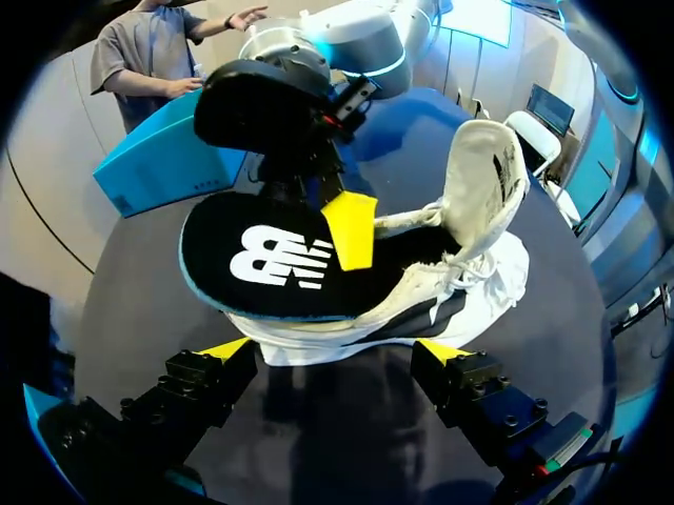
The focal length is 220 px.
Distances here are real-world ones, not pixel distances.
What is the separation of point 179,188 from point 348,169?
1.106 ft

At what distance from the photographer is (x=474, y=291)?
150mm

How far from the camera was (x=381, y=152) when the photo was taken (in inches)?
14.11

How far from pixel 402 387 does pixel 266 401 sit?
120 mm

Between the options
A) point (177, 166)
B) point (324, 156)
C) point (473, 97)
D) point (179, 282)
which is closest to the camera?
point (324, 156)

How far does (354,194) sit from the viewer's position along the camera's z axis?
11.3 centimetres

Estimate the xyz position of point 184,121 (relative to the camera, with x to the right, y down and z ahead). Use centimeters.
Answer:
(-20.3, -18.4, 20.7)

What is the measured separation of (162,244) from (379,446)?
376 millimetres

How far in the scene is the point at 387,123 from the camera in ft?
1.420

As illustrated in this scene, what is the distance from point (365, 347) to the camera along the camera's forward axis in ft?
0.589

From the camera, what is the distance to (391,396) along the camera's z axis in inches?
6.33

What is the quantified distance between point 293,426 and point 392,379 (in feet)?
0.316

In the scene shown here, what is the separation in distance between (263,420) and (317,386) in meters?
0.060

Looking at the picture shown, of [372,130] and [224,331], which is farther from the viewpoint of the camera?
[372,130]

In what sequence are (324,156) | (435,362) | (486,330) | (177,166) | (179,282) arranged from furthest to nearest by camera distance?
(177,166)
(179,282)
(486,330)
(324,156)
(435,362)

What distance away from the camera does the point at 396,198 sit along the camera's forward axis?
0.949 ft

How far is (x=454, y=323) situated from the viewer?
0.501ft

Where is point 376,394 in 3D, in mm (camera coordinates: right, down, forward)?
(35, 117, 163)

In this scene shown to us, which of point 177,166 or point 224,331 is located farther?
point 177,166

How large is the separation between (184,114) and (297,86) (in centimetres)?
64.0

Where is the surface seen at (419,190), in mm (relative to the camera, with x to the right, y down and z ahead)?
(123, -97, 298)

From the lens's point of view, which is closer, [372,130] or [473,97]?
[372,130]

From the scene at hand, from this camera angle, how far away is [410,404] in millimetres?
155
